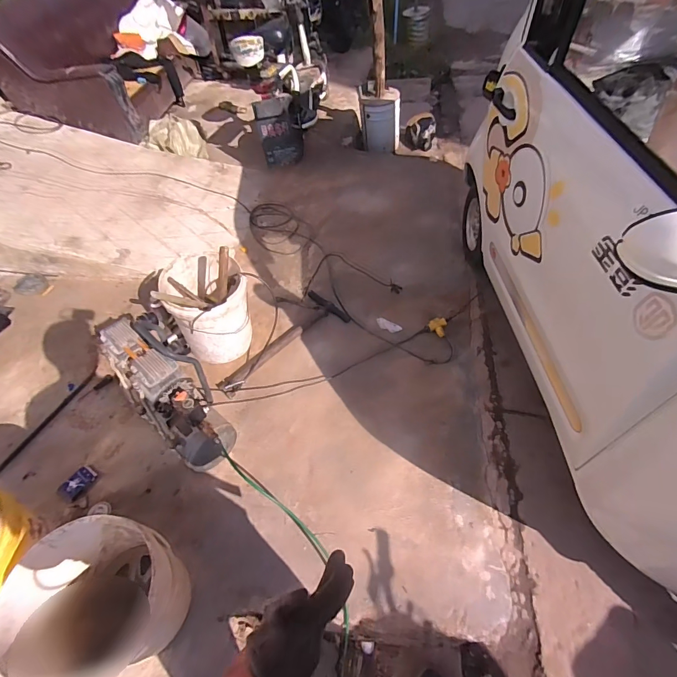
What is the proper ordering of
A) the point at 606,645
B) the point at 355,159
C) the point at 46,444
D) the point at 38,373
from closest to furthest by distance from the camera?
1. the point at 606,645
2. the point at 46,444
3. the point at 38,373
4. the point at 355,159

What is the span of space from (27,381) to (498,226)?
1942 millimetres

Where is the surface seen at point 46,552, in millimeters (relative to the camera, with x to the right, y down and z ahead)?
(-663, 487, 861)

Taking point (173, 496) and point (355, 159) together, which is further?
point (355, 159)

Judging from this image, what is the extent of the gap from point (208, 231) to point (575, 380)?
1840mm

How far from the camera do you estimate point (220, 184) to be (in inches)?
90.86

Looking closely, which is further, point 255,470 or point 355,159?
point 355,159

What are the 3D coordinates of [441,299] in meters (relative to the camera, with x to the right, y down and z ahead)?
(0.521, -0.198, 1.920)

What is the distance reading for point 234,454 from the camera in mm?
1344

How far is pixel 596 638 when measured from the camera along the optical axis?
1.110m

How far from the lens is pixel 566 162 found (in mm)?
985

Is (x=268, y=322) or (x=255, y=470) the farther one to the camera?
(x=268, y=322)

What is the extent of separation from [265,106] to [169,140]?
0.701 meters

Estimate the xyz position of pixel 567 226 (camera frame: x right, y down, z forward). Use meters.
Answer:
(0.605, -0.296, 1.004)

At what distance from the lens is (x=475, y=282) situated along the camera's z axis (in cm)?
202.5

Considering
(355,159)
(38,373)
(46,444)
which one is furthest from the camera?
(355,159)

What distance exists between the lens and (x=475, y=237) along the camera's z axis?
201.1 cm

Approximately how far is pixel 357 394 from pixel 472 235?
1127 millimetres

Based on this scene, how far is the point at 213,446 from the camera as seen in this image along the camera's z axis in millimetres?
1194

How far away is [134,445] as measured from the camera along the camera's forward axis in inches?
54.95

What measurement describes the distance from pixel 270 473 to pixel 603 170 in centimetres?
129.4

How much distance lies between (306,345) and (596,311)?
1065 mm

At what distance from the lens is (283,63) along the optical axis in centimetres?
223.3
